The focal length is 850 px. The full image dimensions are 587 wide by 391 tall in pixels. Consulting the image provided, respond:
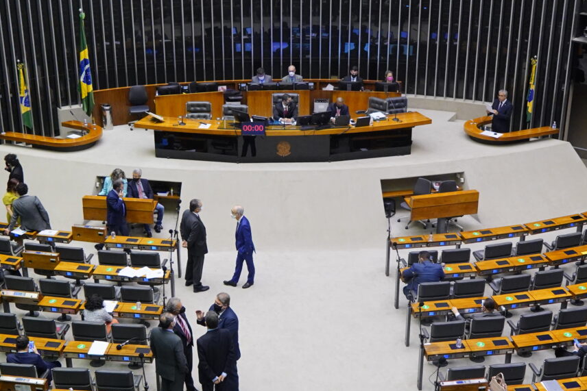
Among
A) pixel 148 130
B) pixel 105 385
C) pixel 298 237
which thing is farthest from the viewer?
pixel 148 130

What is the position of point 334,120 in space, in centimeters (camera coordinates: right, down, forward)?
(74, -133, 1516)

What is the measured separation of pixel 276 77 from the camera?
1965cm

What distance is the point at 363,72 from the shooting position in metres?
19.5

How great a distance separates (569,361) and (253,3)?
12.1m

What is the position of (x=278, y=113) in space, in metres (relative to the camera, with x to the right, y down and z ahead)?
(-0.27, -1.51, 15.60)

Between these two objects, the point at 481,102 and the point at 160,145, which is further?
the point at 481,102

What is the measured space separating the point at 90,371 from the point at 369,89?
10811 mm

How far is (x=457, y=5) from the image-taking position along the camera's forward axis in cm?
1849

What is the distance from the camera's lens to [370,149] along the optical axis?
15.6 metres

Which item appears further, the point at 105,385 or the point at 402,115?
the point at 402,115

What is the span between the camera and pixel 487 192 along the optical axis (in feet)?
49.0

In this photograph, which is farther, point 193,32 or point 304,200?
point 193,32

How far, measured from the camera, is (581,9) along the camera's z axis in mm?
17137

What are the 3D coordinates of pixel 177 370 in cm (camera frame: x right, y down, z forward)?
(-121, 183, 887)

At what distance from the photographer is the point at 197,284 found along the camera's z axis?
12.4m

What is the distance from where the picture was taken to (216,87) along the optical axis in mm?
18048

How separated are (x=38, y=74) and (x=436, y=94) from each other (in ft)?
28.4

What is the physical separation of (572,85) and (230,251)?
28.2ft

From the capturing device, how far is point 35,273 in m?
12.3

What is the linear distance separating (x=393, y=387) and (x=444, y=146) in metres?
7.09

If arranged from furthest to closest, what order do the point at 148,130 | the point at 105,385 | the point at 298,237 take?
1. the point at 148,130
2. the point at 298,237
3. the point at 105,385

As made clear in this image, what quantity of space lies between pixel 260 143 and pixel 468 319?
583cm
